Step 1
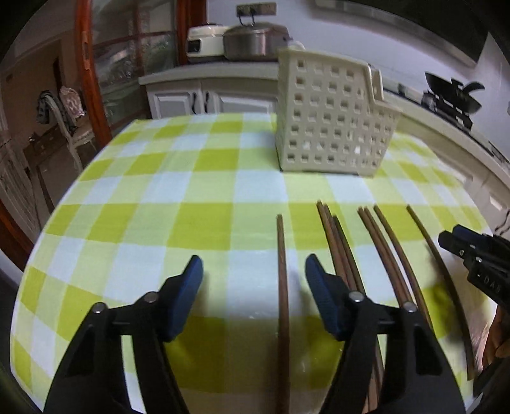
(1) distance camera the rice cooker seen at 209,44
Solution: The camera is 704 mm from the rice cooker seen at 209,44.
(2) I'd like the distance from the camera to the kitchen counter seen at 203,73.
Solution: Its depth is about 573 mm.
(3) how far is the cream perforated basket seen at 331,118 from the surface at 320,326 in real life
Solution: I'd say 198 mm.
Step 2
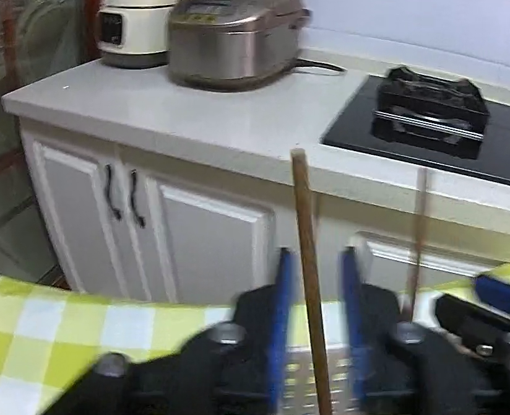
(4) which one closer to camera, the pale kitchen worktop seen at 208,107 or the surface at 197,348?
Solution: The surface at 197,348 is nearer the lens.
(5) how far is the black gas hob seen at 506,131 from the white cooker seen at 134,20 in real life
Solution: About 875 mm.
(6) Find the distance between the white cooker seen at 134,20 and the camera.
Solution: The white cooker seen at 134,20 sits about 817 mm away.
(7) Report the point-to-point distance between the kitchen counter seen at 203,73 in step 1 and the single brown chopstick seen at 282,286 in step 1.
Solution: Somewhere around 731 mm.
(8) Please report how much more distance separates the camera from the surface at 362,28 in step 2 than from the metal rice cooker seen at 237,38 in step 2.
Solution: The surface at 362,28 in step 2 is farther by 227 mm.
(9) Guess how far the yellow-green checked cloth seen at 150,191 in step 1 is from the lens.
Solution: That's 217 mm.
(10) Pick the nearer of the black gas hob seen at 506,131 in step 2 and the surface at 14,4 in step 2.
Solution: The black gas hob seen at 506,131 in step 2, I think.
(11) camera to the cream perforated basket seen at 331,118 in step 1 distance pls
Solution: About 184 mm from the camera.
